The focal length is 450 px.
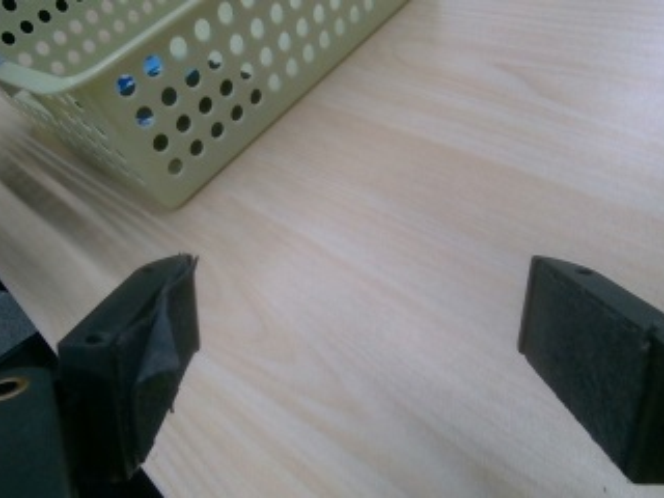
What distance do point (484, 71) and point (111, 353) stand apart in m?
0.249

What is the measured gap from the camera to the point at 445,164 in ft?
0.708

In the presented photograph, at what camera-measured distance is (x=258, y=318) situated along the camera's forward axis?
186 millimetres

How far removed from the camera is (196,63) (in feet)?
0.673

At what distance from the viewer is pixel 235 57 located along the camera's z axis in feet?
0.725

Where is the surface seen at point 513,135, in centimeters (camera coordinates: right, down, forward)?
(8.6, -5.4, 21.7)

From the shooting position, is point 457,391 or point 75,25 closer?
point 457,391

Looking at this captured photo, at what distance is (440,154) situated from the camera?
0.220 m

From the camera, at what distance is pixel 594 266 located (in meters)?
0.169

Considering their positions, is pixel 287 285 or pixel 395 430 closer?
pixel 395 430

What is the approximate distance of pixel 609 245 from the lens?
0.566ft

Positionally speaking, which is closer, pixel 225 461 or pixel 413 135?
pixel 225 461

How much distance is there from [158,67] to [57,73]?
19.7 cm

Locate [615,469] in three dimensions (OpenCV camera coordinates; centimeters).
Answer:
(8.0, 6.3, 13.0)

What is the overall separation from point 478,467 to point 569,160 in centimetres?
13.7

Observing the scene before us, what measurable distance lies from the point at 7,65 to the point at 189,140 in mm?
83

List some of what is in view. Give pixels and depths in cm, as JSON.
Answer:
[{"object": "pale green perforated plastic basket", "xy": [189, 71], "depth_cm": 20.8}]

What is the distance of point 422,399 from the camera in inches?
6.02
